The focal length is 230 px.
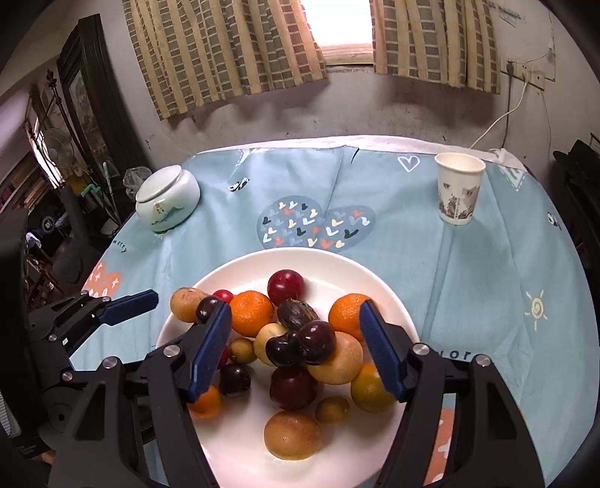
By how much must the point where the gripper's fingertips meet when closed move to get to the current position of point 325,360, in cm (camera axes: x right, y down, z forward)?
(1.9, 4.4, 1.7)

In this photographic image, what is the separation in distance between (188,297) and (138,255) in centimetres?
24.6

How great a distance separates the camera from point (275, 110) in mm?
885

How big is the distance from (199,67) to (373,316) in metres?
1.154

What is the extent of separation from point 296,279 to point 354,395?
0.118m

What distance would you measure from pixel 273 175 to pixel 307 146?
0.392ft

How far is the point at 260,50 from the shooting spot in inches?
23.57

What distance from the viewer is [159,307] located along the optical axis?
0.263 m

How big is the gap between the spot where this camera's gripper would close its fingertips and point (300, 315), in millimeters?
57

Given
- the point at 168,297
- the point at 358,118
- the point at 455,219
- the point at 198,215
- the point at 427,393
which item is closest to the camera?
the point at 427,393

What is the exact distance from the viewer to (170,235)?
0.370 metres

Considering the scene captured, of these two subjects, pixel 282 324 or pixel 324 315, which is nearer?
pixel 282 324

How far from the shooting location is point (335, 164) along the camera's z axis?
394 millimetres

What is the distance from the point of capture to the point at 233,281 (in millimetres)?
252

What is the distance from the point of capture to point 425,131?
0.753 m

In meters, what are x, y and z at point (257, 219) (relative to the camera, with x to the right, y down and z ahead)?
(-0.059, -0.038, 0.344)

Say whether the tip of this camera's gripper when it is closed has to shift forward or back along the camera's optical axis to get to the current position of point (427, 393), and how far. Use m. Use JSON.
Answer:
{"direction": "back", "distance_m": 0.076}

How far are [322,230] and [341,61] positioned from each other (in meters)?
0.757

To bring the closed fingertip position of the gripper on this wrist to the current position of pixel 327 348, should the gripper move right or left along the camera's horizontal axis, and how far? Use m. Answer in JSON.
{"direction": "right", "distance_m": 0.019}

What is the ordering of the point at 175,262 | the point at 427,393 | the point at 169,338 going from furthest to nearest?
the point at 175,262
the point at 169,338
the point at 427,393

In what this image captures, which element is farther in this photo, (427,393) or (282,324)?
(282,324)

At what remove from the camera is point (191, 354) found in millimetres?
77

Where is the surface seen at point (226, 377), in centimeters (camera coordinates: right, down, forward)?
(-6.2, 11.6, 17.1)

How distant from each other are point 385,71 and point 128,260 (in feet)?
2.840

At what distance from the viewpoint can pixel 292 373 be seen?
0.156 m

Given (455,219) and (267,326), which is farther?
(455,219)

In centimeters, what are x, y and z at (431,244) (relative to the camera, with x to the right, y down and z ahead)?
(16.5, -0.1, 24.8)
